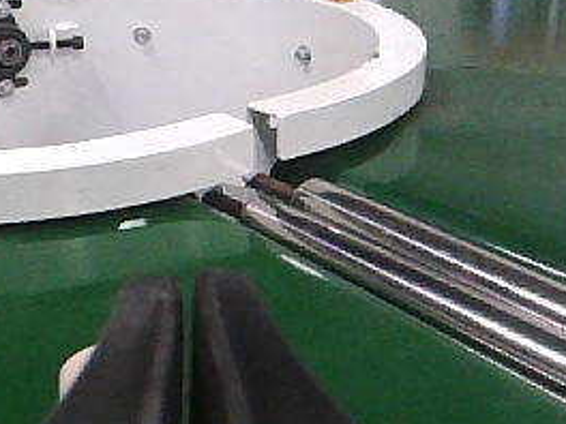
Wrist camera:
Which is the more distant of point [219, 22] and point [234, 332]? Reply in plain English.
Point [219, 22] is more distant.
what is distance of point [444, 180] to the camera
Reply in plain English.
Estimated at 71.6 centimeters.
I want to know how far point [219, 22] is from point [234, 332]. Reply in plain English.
About 104.1 centimeters apart.
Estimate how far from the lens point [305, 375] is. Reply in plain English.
9.4 centimeters, roughly.
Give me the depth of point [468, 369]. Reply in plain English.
Its depth is about 50.1 centimeters.
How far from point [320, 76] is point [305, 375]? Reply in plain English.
They're about 96.3 centimeters apart.
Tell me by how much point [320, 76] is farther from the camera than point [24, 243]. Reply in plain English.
My estimate is 44.1 centimeters.
